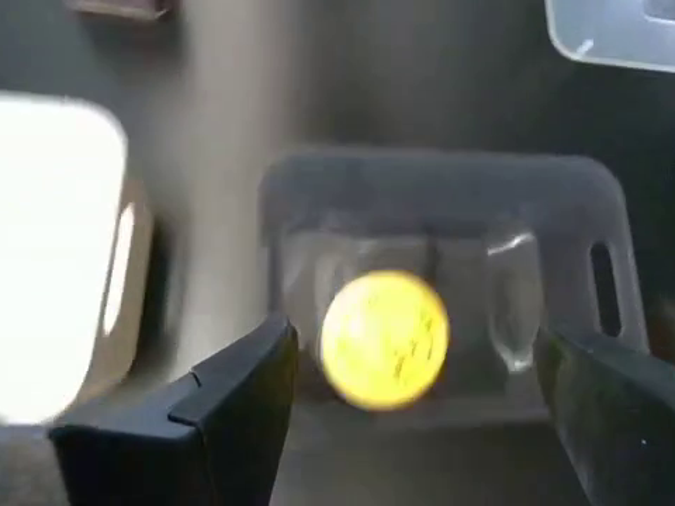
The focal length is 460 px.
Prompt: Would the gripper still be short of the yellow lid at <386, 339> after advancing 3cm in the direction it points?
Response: Yes

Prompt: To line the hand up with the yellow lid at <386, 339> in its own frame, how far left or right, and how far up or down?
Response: Left: 0.5cm; down: 3.5cm

